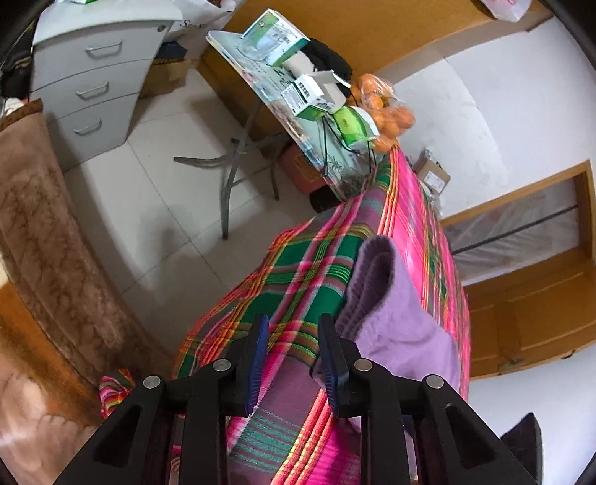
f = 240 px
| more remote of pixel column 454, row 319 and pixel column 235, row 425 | pixel column 454, row 319 |
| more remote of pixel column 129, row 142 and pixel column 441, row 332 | pixel column 129, row 142 |
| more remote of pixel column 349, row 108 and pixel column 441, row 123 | pixel column 441, row 123 |
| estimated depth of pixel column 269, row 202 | 1165 mm |
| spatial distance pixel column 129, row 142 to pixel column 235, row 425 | 1049 mm |
